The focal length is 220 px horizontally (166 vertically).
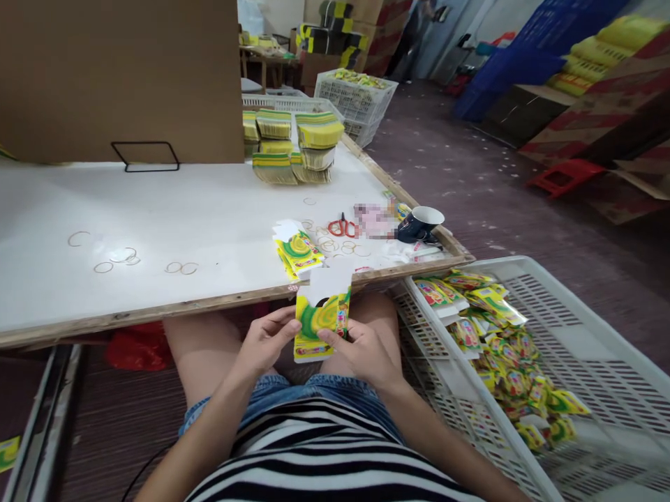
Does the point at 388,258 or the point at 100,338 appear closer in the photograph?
the point at 388,258

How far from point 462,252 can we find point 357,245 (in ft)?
0.841

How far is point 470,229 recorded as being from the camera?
1.856 meters

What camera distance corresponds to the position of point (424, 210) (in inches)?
22.44

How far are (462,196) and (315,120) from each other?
6.173ft

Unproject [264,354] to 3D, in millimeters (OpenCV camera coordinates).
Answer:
(-85, 164, 253)

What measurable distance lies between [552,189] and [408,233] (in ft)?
8.477

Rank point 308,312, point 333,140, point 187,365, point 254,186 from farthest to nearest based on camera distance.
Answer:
point 254,186 → point 333,140 → point 187,365 → point 308,312

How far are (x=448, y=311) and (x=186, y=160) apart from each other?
0.905 m

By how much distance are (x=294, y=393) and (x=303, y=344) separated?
187mm

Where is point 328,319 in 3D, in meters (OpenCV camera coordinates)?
(-0.010, 0.120, 0.295)

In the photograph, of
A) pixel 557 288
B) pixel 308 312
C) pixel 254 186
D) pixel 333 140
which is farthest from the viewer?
pixel 557 288

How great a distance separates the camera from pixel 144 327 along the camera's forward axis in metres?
0.722

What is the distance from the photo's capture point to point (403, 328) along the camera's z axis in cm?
64.9

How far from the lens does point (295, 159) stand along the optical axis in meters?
0.675

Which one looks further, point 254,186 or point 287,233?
point 254,186

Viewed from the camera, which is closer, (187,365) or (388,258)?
(187,365)

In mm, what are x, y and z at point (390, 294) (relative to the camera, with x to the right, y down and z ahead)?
(155, 165, 677)

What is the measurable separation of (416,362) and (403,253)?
39.5cm

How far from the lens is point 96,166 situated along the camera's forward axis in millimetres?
540

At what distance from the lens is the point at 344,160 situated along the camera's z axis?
32.08 inches

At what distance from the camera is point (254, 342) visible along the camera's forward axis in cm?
26.2

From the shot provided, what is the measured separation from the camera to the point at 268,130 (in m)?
0.666
